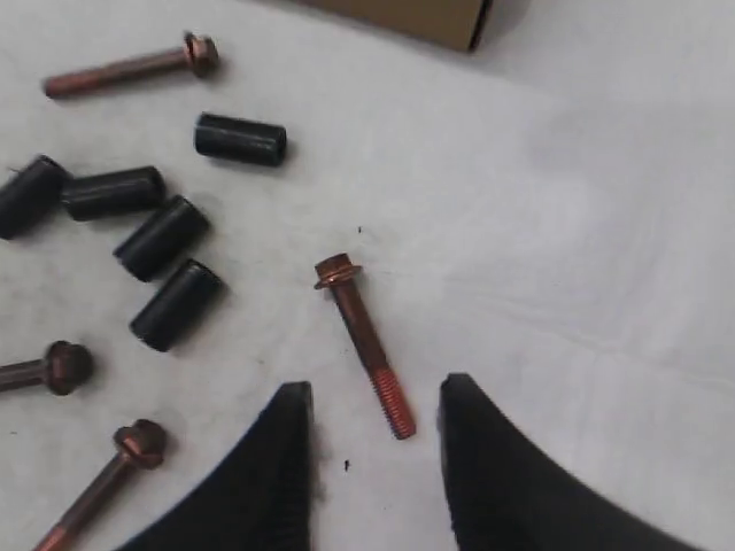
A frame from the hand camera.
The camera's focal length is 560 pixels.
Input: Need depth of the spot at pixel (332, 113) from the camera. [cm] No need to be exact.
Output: Roughly 21 cm from the viewpoint.
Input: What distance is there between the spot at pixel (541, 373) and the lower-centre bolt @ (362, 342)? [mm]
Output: They're about 64 mm apart.
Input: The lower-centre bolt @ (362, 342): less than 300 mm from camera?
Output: yes
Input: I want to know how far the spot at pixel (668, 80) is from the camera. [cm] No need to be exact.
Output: It's 21 cm away.
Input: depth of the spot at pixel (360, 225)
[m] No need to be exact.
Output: Approximately 0.20 m.
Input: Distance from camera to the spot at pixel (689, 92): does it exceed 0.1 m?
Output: yes
